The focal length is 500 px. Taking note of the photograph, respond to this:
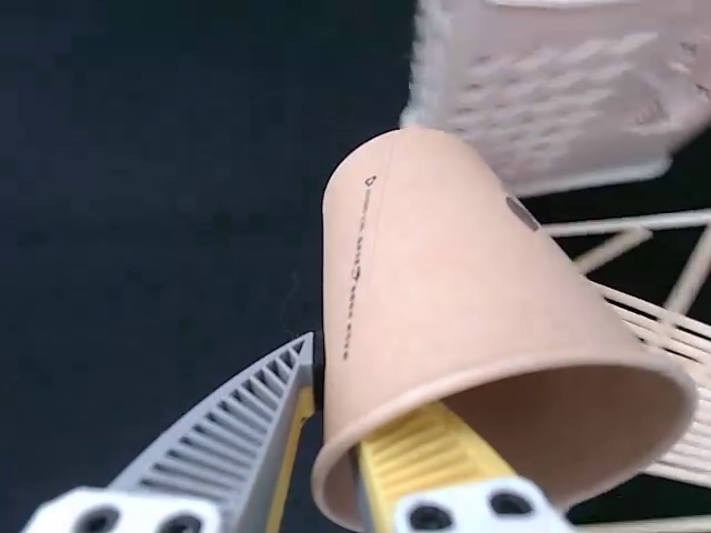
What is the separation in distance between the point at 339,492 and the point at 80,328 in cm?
21.3

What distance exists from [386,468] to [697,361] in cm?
24.0

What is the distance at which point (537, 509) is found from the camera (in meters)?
0.07

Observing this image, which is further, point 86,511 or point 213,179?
point 213,179

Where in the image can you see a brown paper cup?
(467, 332)

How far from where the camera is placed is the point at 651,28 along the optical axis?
17.3 centimetres

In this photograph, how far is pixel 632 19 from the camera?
0.548 ft

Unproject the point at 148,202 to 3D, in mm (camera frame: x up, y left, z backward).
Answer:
(33, 112, -290)

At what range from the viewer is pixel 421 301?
9.8cm

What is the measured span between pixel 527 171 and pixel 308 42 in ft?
0.50

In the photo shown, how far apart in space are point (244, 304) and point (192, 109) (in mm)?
124

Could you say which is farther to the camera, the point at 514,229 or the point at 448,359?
the point at 514,229

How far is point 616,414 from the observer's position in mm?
120

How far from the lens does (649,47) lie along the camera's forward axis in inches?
7.22

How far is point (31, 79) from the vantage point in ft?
1.04

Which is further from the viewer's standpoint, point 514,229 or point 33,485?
point 33,485

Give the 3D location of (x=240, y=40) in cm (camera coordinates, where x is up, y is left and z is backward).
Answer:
(13.5, 6.3, -31.3)

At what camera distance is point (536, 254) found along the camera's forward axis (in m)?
0.10
